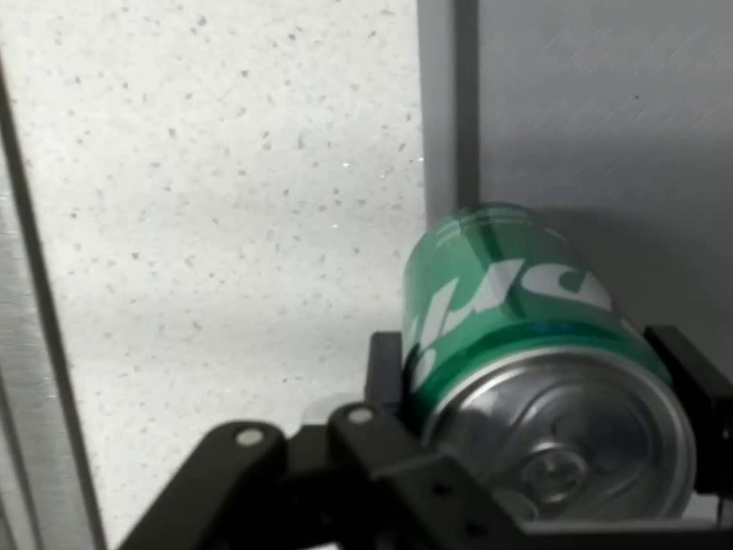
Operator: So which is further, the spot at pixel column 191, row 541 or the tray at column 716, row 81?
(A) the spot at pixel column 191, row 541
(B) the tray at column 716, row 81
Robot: B
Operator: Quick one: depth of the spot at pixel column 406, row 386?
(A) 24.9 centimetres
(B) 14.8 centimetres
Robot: B
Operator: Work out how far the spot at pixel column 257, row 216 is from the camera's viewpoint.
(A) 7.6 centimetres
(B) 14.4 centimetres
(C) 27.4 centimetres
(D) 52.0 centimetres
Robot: C
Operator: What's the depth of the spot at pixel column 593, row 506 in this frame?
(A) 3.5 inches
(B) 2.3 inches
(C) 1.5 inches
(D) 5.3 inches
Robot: D
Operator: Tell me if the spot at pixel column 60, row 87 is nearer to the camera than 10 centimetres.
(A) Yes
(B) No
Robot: B
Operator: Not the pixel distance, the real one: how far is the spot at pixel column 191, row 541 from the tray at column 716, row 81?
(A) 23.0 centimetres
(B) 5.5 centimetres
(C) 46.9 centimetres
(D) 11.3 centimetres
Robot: A
